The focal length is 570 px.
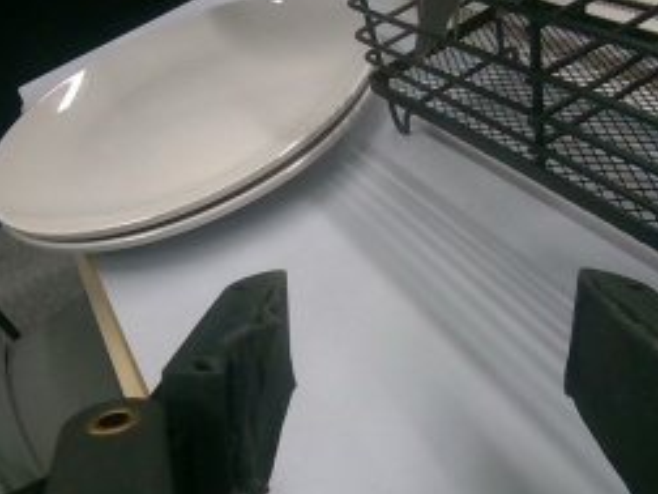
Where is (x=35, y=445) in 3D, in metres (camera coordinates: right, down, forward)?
(-0.138, 0.094, 0.276)

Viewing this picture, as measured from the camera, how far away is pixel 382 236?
0.685ft

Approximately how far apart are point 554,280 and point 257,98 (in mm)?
189

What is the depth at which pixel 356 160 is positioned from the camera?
0.25 metres

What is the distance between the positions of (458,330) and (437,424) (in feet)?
0.10

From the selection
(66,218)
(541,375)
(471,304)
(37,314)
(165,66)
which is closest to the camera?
(541,375)

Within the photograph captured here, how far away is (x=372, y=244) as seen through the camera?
0.21 m

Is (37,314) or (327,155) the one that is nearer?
(327,155)

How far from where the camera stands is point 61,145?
0.31 meters

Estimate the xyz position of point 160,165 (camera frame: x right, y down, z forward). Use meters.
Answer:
(-0.080, -0.038, 0.282)

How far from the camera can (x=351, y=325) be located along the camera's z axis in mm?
184

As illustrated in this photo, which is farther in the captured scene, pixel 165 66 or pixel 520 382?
pixel 165 66

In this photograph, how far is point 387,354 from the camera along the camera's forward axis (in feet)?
0.56

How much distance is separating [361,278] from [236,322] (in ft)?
0.39

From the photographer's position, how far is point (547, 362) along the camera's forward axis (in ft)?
0.50

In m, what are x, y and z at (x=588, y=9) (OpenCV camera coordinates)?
(0.129, -0.118, 0.273)

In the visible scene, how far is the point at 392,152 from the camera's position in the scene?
24.3 centimetres

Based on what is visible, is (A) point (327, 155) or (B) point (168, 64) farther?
(B) point (168, 64)

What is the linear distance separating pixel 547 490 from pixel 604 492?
0.043ft

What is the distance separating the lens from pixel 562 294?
0.17 metres

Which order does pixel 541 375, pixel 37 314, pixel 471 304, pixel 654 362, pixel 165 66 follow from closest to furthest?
1. pixel 654 362
2. pixel 541 375
3. pixel 471 304
4. pixel 165 66
5. pixel 37 314

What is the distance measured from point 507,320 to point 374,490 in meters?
0.06

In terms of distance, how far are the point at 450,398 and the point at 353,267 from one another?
0.06 metres
